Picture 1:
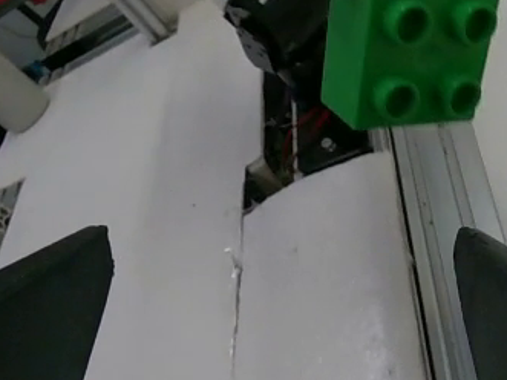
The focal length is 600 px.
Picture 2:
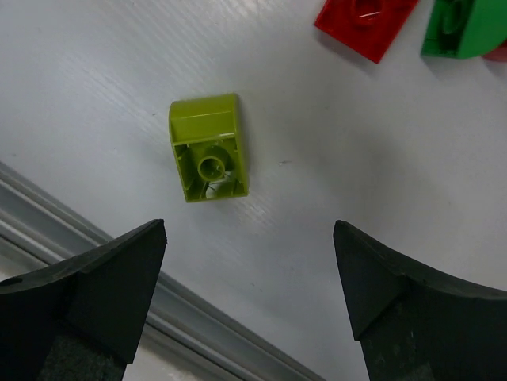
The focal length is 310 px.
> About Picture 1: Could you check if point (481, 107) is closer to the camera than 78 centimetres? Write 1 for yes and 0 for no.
1
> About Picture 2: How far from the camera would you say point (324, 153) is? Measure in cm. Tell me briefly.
Its depth is about 16.8 centimetres.
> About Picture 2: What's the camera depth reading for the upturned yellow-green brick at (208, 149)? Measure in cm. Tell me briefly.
About 15.0 centimetres from the camera.
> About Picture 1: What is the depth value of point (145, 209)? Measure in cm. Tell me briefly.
Close to 64.5 centimetres.
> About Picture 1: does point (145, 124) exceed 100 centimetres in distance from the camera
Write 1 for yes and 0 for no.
0
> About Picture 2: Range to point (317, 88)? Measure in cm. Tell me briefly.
15.3 centimetres or so.
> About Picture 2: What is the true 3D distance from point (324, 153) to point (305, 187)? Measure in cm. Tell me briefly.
About 2.2 centimetres.
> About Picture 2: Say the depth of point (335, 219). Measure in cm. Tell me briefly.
Maybe 18.5 centimetres.
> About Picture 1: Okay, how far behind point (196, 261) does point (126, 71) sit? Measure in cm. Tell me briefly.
By about 31.6 centimetres.
